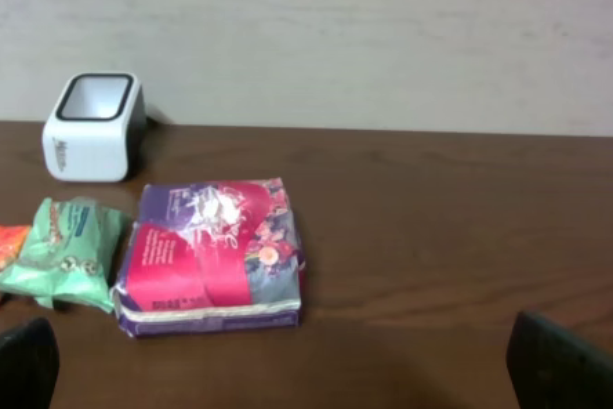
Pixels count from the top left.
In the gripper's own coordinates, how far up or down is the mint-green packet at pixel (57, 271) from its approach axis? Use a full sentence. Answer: For the arm to point straight at the mint-green packet at pixel (57, 271), its up/down shift in the tool frame is 10.8 cm down.
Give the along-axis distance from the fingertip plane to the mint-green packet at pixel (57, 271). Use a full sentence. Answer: In the gripper's forward direction, the gap from the tips to the mint-green packet at pixel (57, 271) measures 18.9 cm.
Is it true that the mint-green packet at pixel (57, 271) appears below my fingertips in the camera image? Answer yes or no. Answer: No.
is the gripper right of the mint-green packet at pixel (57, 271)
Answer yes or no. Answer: Yes.
